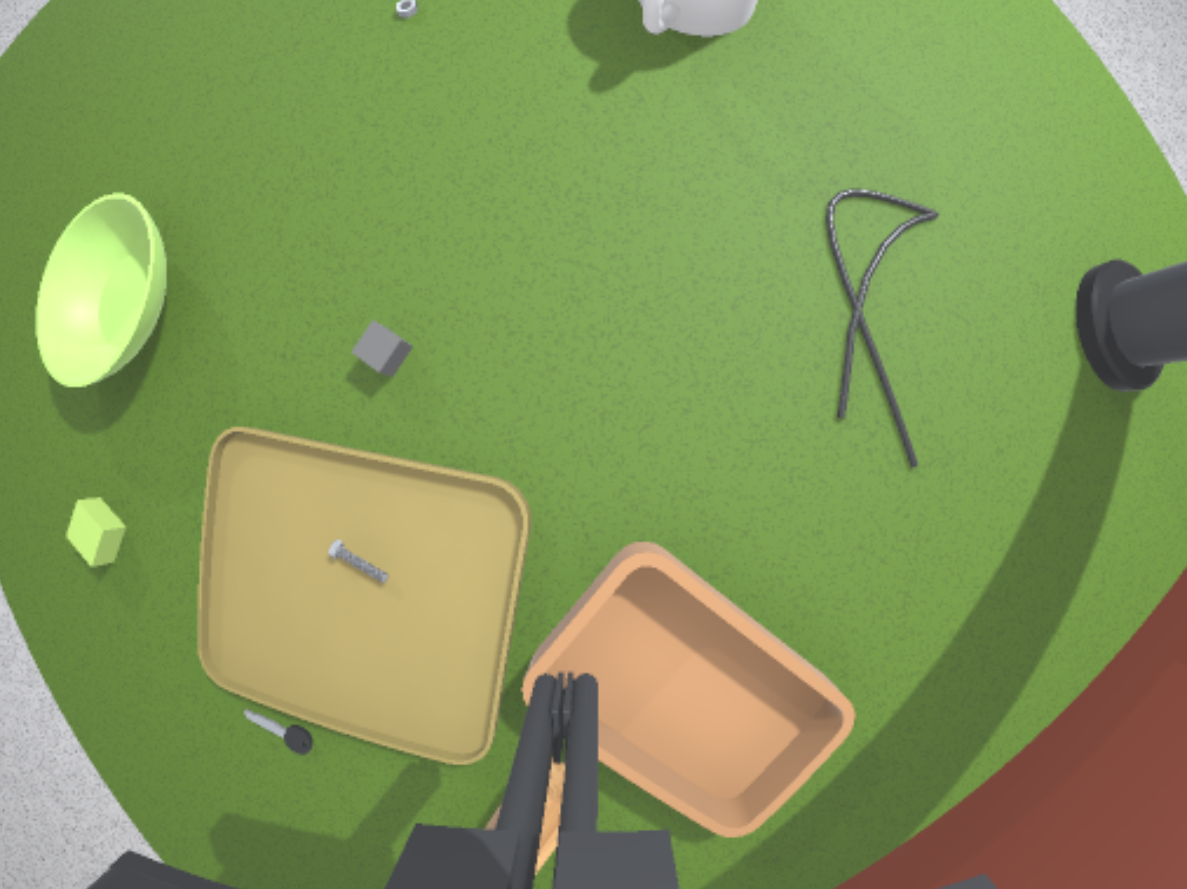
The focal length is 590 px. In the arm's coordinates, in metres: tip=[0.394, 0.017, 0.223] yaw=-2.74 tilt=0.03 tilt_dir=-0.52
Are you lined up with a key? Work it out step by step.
Key: at (289, 735)
Spot straight below the gripper: (588, 575)
Offset right in the image ≈ -0.189 m
Offset up in the image ≈ -0.107 m
Image right, in the arm's axes = (cos(yaw), sin(yaw)) = (cos(-2.74), sin(-2.74)) = (-0.920, -0.391)
Image up, in the arm's axes = (-sin(yaw), cos(yaw)) = (0.391, -0.920)
Move = offset right × image right + offset up × image up = -0.189 × (-0.920, -0.391) + (-0.107) × (0.391, -0.920) = (0.132, 0.172) m
New position = tip + move = (0.394, 0.017) + (0.132, 0.172) = (0.526, 0.189) m
Length of the move = √(0.132² + 0.172²) = 0.217 m
Lined up (within 0.02 m)? 0.217 ≥ 0.02, so no
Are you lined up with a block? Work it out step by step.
Block: at (95, 531)
Spot straight below the gripper: (588, 575)
Offset right in the image ≈ -0.323 m
Offset up in the image ≈ 0.021 m
Image right, in the arm's axes = (cos(yaw), sin(yaw)) = (cos(-2.74), sin(-2.74)) = (-0.920, -0.391)
Image up, in the arm's axes = (-sin(yaw), cos(yaw)) = (0.391, -0.920)
Move = offset right × image right + offset up × image up = -0.323 × (-0.920, -0.391) + 0.021 × (0.391, -0.920) = (0.305, 0.107) m
New position = tip + move = (0.394, 0.017) + (0.305, 0.107) = (0.699, 0.124) m
Length of the move = √(0.305² + 0.107²) = 0.323 m
Lined up (within 0.02 m)? 0.323 ≥ 0.02, so no
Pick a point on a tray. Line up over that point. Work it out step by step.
Tray: at (695, 693)
Spot straight below the gripper: (588, 575)
Offset right in the image ≈ 0.057 m
Offset up in the image ≈ -0.066 m
Image right, in the arm's axes = (cos(yaw), sin(yaw)) = (cos(-2.74), sin(-2.74)) = (-0.920, -0.391)
Image up, in the arm's axes = (-sin(yaw), cos(yaw)) = (0.391, -0.920)
Move = offset right × image right + offset up × image up = 0.057 × (-0.920, -0.391) + (-0.066) × (0.391, -0.920) = (-0.078, 0.038) m
New position = tip + move = (0.394, 0.017) + (-0.078, 0.038) = (0.316, 0.055) m
Length of the move = √((-0.078)² + 0.038²) = 0.087 m
Lined up already (within 0.02 m)? 0.087 ≥ 0.02, so no
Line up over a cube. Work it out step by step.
Cube: at (381, 348)
Spot straight below the gripper: (588, 575)
Offset right in the image ≈ -0.102 m
Offset up in the image ≈ 0.120 m
Image right, in the arm's axes = (cos(yaw), sin(yaw)) = (cos(-2.74), sin(-2.74)) = (-0.920, -0.391)
Image up, in the arm's axes = (-sin(yaw), cos(yaw)) = (0.391, -0.920)
Move = offset right × image right + offset up × image up = -0.102 × (-0.920, -0.391) + 0.120 × (0.391, -0.920) = (0.141, -0.071) m
New position = tip + move = (0.394, 0.017) + (0.141, -0.071) = (0.535, -0.054) m
Length of the move = √(0.141² + (-0.071)²) = 0.158 m
Lined up already (within 0.02 m)? 0.158 ≥ 0.02, so no
